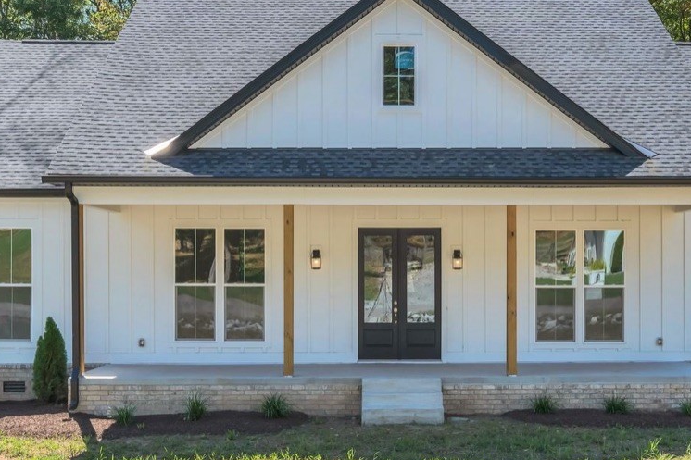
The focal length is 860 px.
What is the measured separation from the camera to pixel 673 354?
1214cm

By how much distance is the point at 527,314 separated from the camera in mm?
12307

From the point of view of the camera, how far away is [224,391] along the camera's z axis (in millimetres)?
11076

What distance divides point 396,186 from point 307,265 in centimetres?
230

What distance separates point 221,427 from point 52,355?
2.98m

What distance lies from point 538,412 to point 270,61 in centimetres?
696

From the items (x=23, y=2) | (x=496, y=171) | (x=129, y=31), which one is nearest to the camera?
(x=496, y=171)

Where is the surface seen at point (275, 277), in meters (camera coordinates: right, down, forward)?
(-0.99, 0.68, 12.50)

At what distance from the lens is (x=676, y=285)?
12160 mm

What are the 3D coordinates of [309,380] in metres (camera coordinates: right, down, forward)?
(-0.44, 1.93, 11.11)

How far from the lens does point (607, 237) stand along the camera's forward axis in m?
12.2

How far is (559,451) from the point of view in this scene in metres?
9.04

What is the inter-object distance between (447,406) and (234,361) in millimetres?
3269

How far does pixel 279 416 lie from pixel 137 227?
142 inches

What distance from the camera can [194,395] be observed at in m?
11.1

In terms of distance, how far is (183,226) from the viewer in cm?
1246

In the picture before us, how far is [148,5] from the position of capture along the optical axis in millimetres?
15676

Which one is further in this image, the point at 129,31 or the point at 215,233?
the point at 129,31

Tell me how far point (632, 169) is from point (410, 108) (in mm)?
3087

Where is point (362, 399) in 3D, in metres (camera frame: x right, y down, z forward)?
(0.23, 2.11, 10.75)

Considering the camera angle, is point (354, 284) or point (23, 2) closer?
point (354, 284)

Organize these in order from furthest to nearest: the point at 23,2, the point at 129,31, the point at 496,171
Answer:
the point at 23,2 > the point at 129,31 > the point at 496,171

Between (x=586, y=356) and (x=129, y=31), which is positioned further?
(x=129, y=31)
